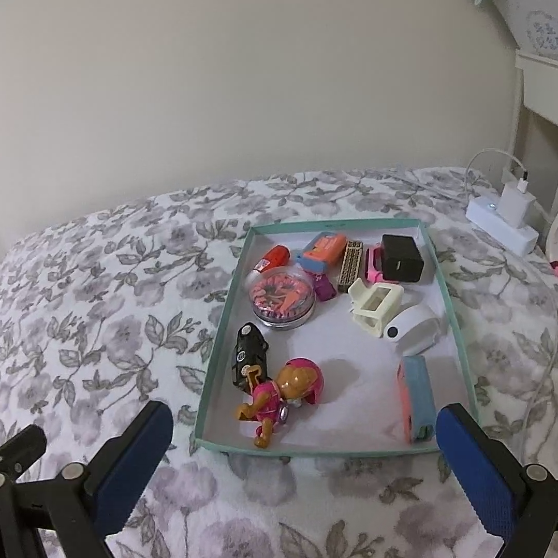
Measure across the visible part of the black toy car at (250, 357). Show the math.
Physical size ≈ 3.0 cm
Edge pixels: (233, 357), (265, 357)
Size in pixels = 265 - 233 = 32 px
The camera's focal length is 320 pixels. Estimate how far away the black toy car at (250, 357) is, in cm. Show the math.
Depth = focal length · physical size / size in pixels = 320 · 3.0 / 32 = 30.0 cm
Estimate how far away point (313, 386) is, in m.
0.25
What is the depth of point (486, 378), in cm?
26.2
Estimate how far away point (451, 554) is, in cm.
16.8
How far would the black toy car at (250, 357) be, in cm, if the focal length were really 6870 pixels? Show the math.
Depth = focal length · physical size / size in pixels = 6870 · 3.0 / 32 = 644.1 cm
